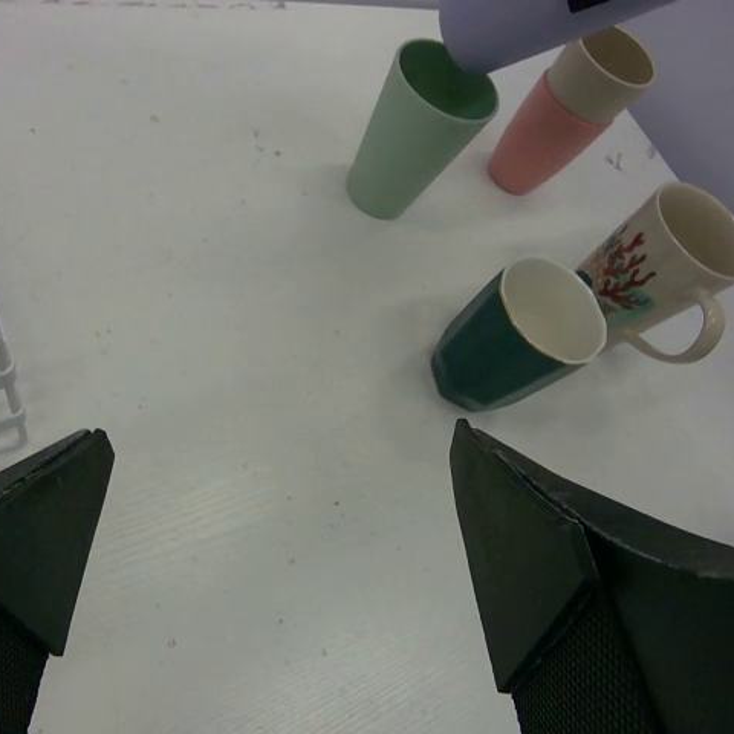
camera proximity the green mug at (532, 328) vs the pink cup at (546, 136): The green mug.
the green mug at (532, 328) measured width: 7.9 cm.
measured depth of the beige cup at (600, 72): 48.1 cm.
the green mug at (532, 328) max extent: 12.5 cm.
